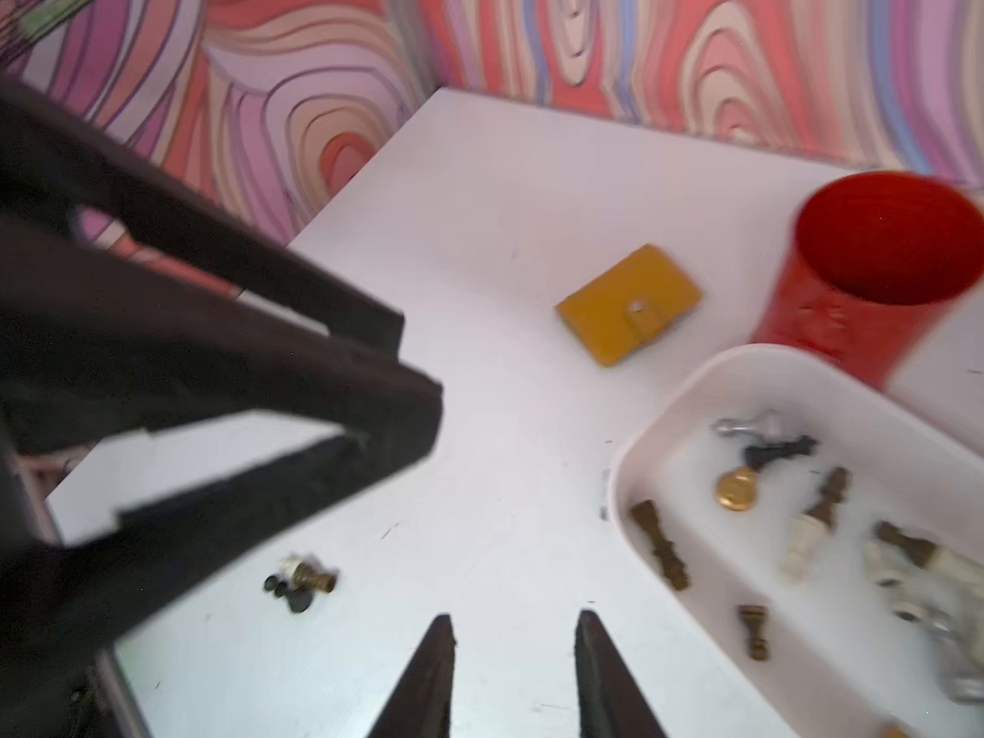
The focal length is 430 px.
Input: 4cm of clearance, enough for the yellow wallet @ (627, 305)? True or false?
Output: False
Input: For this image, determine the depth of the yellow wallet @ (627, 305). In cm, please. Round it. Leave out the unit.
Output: 38
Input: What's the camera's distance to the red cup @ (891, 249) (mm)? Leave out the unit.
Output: 284
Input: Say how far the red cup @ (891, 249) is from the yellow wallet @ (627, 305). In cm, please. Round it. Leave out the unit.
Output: 18
